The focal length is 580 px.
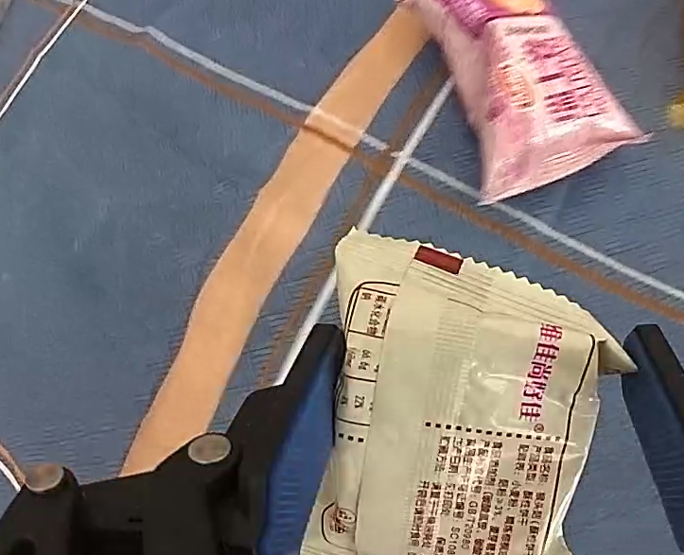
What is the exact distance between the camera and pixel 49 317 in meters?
0.243

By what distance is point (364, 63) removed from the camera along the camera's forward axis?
9.51 inches

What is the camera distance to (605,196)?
202mm

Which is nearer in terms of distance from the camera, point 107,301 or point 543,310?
point 543,310

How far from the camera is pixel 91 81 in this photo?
0.917 feet

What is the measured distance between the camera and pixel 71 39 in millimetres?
296

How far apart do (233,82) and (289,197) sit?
0.224ft

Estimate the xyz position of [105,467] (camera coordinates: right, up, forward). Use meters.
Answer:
(-0.100, -0.079, 0.217)

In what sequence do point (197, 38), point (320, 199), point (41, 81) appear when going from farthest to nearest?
point (41, 81), point (197, 38), point (320, 199)

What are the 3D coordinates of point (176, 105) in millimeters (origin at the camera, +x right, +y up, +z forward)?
(-81, 77, 259)

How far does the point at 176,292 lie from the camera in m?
0.230

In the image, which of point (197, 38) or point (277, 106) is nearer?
point (277, 106)

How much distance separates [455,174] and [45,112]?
0.224 m

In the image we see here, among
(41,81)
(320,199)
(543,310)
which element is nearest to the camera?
(543,310)

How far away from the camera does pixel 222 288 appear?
0.743 ft

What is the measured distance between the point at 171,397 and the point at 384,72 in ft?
0.525

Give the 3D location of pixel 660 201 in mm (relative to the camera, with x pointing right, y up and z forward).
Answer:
(120, 27, 196)

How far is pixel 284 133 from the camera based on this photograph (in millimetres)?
240

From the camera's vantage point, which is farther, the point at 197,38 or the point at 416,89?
the point at 197,38

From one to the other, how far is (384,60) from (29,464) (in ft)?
0.791

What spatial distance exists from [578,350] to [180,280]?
17.1 cm

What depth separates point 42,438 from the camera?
8.95 inches

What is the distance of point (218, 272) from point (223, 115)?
0.237 feet
